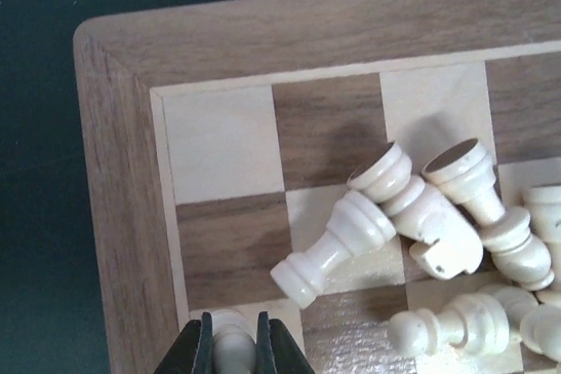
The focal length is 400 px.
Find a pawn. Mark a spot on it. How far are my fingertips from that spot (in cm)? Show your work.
Where the fingertips would meet: at (237, 341), depth ≈ 9.6 cm
Pawn: at (473, 323), depth ≈ 9.9 cm
Ahead = object depth - fingertip depth = 9.9 - 9.6 = 0.3 cm
Right of the fingertips ≈ 5.9 cm
Down from the fingertips ≈ -0.3 cm
Total distance = √(ahead² + right² + down²) = √(0.3² + 5.9² + (-0.3)²) = 5.9 cm
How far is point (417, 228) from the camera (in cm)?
9.9
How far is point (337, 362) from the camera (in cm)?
11.2
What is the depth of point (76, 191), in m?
0.136
